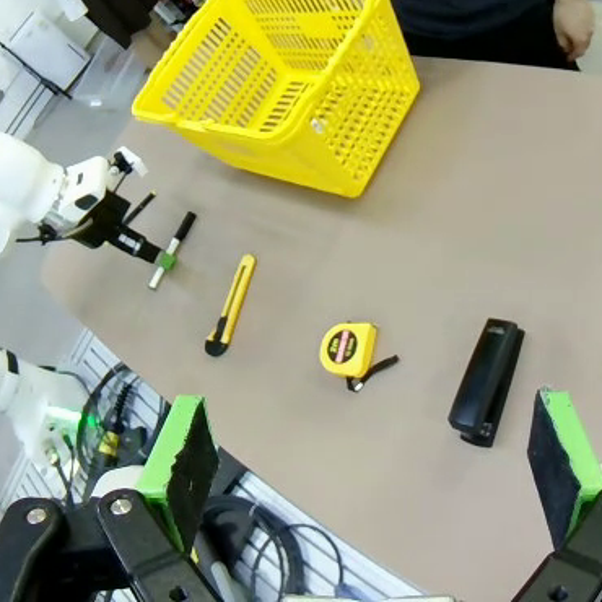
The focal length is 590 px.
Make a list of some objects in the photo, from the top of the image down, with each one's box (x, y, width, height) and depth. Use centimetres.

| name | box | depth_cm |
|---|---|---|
| yellow utility knife | [205, 254, 50, 102] | 74.3 |
| black stapler | [447, 319, 77, 128] | 50.3 |
| yellow tape measure | [319, 322, 80, 70] | 63.4 |

